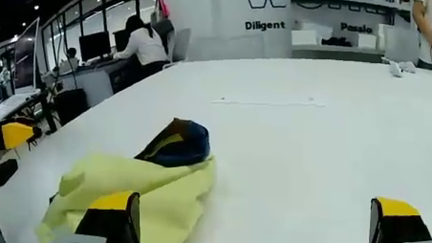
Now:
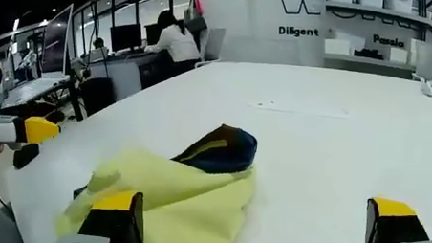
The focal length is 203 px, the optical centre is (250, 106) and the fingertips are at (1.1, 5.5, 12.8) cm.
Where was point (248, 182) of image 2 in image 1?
[205, 173]
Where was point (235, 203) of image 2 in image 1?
[192, 194]
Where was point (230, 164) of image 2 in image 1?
[187, 156]
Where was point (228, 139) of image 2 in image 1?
[182, 132]
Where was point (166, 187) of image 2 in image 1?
[127, 183]
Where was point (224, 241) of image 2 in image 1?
[183, 231]
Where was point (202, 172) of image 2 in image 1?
[161, 167]
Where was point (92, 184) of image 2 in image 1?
[61, 188]
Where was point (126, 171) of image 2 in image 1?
[90, 171]
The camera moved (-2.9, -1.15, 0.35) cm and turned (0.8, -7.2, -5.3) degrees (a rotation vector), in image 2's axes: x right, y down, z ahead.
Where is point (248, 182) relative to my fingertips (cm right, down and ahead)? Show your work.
In image 1: (205, 173)
Lens distortion: too large to triangulate
Estimated depth ≈ 23.3 cm
Right of the camera ≈ -0.3 cm
Down from the camera ≈ 9.2 cm
Offset = (right, down, depth) − fingertips = (-0.3, 9.2, 23.3) − (1.1, 5.5, 12.8) = (-1.4, 3.7, 10.5) cm
Is that point where the fingertips would close? no
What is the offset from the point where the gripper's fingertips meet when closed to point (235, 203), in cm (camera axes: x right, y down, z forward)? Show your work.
In image 1: (192, 194)
Lens distortion: too large to triangulate
Estimated depth ≈ 19.4 cm
Right of the camera ≈ -1.6 cm
Down from the camera ≈ 10.1 cm
Offset = (right, down, depth) − fingertips = (-1.6, 10.1, 19.4) − (1.1, 5.5, 12.8) = (-2.7, 4.6, 6.6) cm
Is that point where the fingertips would close? no
